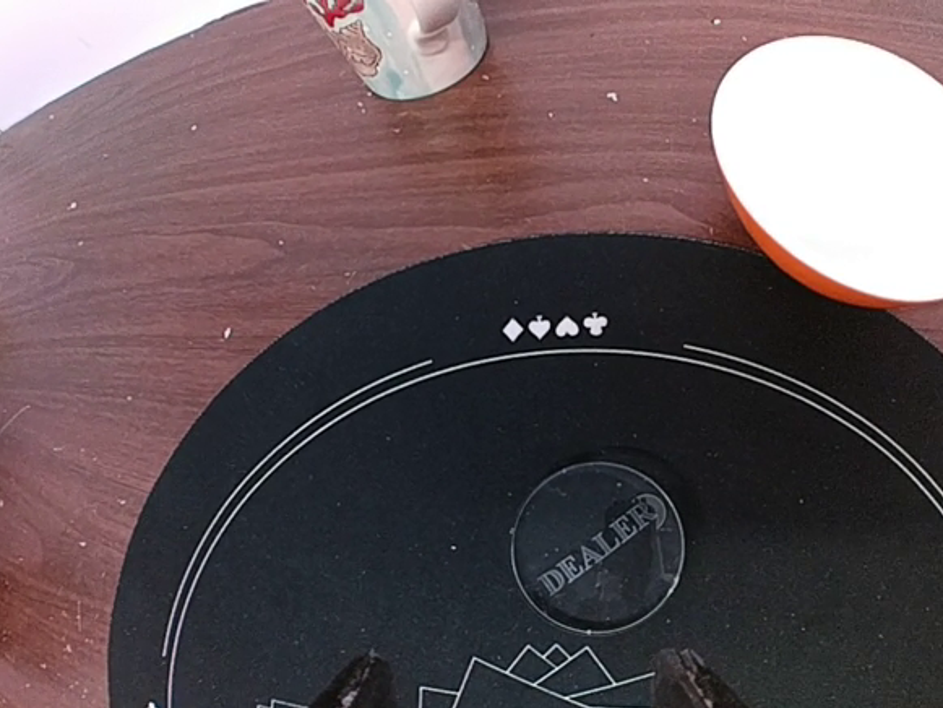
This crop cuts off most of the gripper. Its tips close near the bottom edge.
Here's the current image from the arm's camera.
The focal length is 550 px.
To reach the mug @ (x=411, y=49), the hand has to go left.
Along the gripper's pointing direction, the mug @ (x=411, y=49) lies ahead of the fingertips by 21.1 centimetres.
